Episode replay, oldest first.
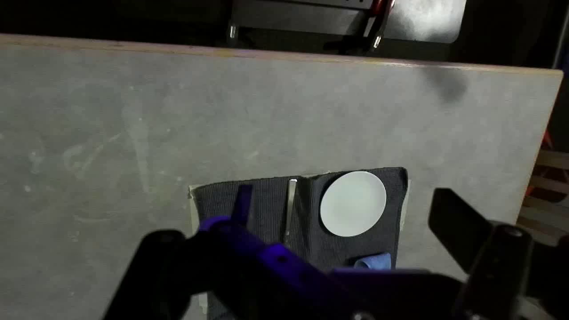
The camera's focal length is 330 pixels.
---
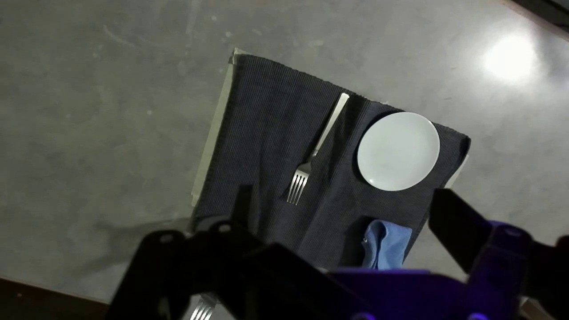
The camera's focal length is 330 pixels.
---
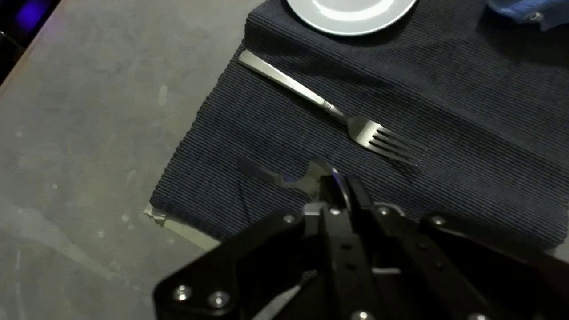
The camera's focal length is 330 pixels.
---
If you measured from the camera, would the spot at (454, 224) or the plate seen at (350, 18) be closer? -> the spot at (454, 224)
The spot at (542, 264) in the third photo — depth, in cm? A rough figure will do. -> 10cm
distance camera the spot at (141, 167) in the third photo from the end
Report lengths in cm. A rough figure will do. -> 52cm
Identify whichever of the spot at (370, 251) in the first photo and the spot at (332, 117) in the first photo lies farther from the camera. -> the spot at (370, 251) in the first photo
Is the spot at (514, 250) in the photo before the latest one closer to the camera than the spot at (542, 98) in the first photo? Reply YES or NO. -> YES
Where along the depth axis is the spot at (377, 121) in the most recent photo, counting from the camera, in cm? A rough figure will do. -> 31cm
